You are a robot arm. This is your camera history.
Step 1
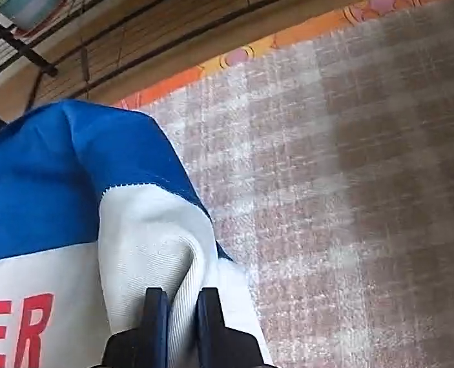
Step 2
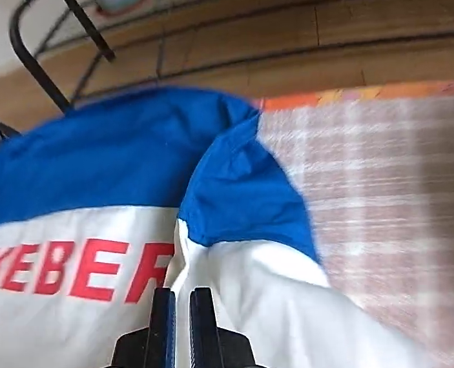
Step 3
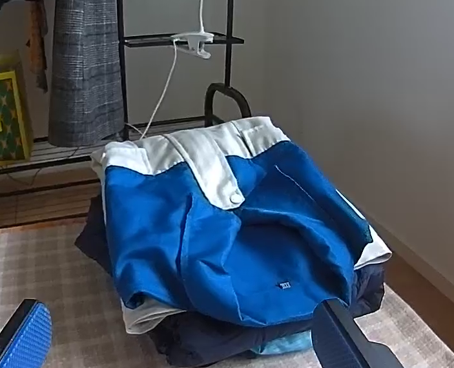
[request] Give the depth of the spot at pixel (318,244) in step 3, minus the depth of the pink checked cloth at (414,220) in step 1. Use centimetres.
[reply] 23.0 centimetres.
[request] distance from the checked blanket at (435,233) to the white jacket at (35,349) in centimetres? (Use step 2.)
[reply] 31.7 centimetres.
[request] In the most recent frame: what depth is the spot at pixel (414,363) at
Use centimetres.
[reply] 38.1 centimetres.
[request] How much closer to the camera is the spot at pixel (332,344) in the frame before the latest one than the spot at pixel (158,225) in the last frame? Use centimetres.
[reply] 18.1 centimetres.
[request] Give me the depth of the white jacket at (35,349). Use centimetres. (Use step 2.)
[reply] 27.8 centimetres.
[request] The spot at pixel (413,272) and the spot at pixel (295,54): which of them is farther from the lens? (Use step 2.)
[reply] The spot at pixel (295,54).
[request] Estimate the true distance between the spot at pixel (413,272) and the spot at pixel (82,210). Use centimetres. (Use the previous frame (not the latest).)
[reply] 27.8 centimetres.
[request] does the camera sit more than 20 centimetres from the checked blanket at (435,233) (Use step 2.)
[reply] Yes.
